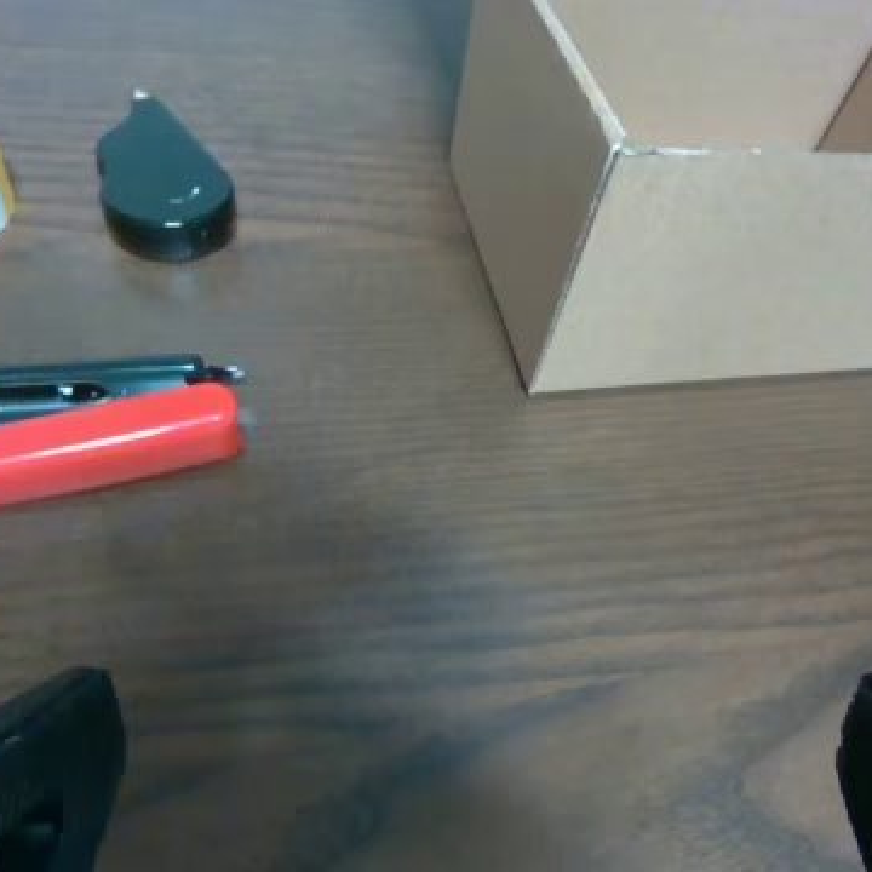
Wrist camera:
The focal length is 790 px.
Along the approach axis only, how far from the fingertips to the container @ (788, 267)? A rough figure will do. 17 centimetres
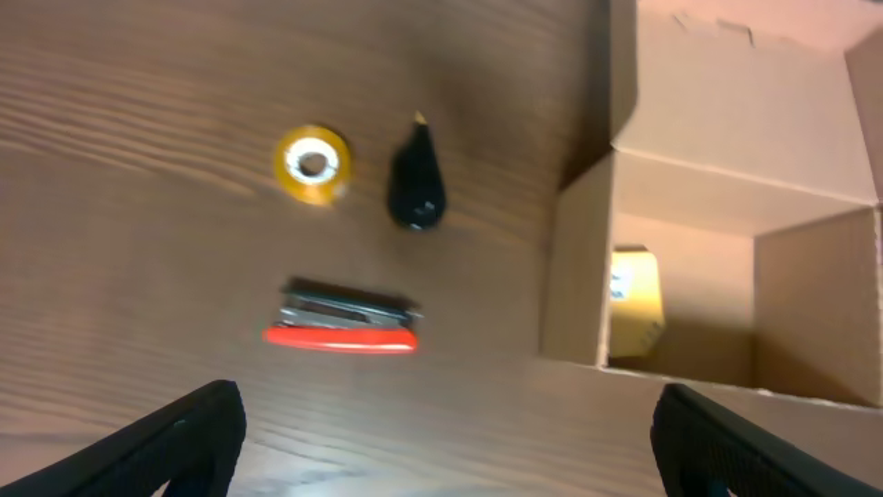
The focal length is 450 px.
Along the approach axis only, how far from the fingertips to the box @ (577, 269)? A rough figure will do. 20 centimetres
